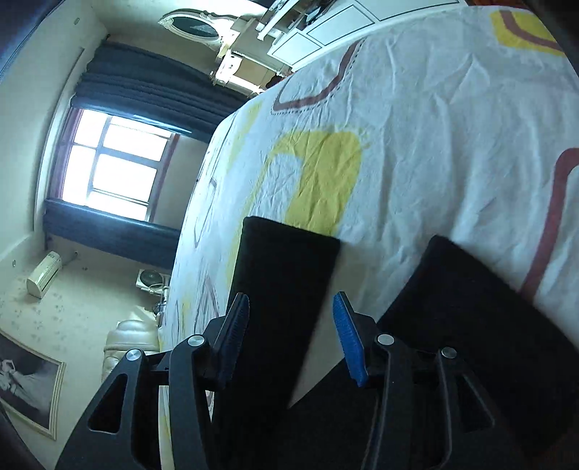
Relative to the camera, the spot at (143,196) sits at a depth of 100.0 inches.
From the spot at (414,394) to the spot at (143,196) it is 131.5 inches.
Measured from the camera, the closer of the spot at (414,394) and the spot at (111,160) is the spot at (414,394).
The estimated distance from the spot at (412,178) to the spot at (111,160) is 134.9 inches.
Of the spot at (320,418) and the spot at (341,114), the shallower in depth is the spot at (320,418).
